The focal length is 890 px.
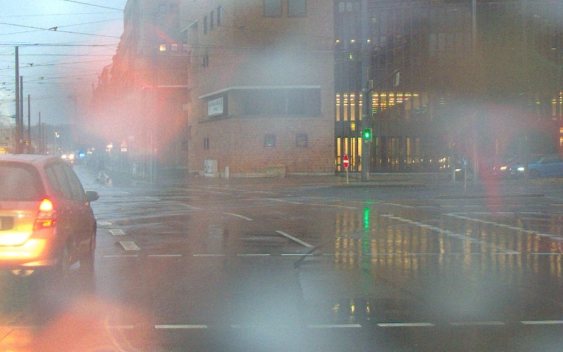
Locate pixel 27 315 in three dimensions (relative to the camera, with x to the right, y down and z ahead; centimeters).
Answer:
(-265, 138, 915)

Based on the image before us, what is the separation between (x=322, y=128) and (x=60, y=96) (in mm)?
57743

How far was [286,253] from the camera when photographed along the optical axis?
1418cm

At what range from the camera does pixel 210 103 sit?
75.2 metres

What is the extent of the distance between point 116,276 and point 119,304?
28 centimetres

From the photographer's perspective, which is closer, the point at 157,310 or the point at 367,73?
the point at 157,310

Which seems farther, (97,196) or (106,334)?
(97,196)

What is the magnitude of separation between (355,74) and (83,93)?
58.1 metres

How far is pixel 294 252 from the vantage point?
14.2 meters

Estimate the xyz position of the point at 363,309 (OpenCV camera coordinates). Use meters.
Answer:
(0.82, 1.27, 8.97)

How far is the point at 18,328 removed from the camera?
9.20m

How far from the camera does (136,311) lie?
29.2ft

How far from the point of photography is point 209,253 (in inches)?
555

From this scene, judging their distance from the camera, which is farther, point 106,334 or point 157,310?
point 157,310

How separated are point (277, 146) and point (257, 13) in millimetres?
9669

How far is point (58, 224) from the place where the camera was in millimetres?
9369

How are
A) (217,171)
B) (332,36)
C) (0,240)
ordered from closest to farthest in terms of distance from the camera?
1. (0,240)
2. (332,36)
3. (217,171)

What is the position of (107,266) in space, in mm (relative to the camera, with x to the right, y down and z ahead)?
(-1834, 907, 9320)

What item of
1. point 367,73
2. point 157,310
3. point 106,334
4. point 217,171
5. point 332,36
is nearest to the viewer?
point 106,334

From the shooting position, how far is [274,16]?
2616 inches

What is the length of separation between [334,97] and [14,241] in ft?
191

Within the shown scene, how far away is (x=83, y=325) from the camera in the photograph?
26.4 ft

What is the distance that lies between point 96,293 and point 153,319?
151 centimetres
